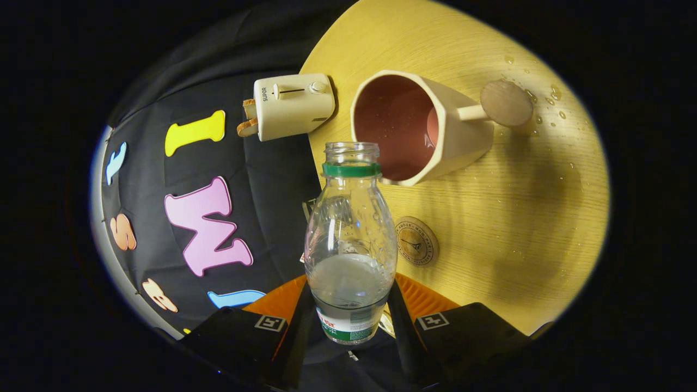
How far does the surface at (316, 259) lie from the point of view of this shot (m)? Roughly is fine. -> 0.09m
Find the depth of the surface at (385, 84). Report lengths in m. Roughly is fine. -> 0.08m
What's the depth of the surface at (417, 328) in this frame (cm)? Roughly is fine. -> 6cm
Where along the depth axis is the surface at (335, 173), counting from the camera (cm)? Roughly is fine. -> 8cm
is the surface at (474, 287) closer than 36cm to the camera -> yes
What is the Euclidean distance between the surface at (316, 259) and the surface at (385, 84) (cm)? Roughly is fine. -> 13cm
